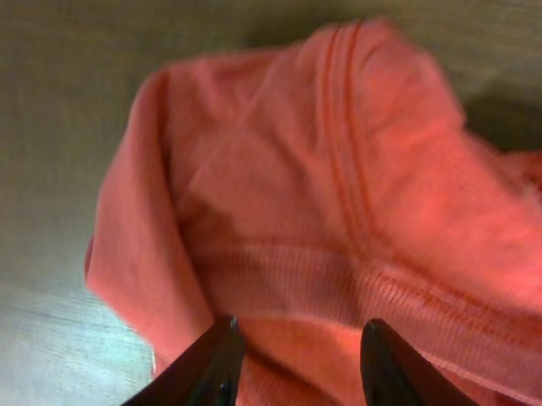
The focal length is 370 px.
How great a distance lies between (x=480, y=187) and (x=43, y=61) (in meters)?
0.228

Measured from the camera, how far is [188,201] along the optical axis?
12.7 centimetres

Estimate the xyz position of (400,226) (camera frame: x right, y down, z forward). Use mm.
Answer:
(38, 7, 104)

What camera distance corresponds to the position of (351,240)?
10.7 cm

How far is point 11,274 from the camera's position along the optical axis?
0.821 feet

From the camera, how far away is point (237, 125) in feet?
0.403

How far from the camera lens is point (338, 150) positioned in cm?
10.6

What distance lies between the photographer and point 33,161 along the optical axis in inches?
8.92

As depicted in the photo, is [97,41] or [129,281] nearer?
[129,281]

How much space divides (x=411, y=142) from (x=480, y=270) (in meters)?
0.042

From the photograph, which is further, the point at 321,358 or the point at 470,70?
the point at 470,70

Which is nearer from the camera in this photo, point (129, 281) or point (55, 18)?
point (129, 281)

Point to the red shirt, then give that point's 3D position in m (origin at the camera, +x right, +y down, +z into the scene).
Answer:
[337,203], at (0.020, 0.000, 0.108)

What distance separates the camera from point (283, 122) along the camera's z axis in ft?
0.375

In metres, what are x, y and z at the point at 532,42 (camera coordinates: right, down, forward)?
(0.102, -0.063, 0.134)

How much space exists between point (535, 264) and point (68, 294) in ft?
0.815

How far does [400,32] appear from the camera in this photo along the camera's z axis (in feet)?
0.490

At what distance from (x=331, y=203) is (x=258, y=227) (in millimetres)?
25
